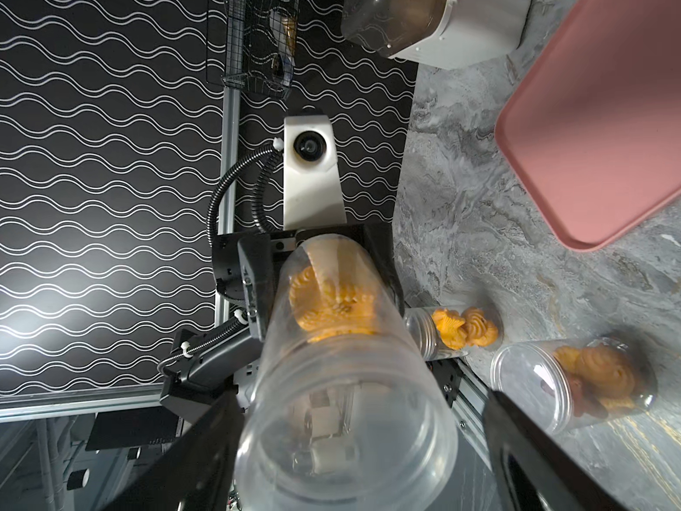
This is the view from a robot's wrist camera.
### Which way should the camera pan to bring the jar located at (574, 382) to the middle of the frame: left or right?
right

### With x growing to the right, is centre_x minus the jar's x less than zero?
yes

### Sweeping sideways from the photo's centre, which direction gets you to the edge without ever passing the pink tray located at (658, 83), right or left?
left

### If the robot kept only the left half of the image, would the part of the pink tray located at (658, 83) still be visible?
no

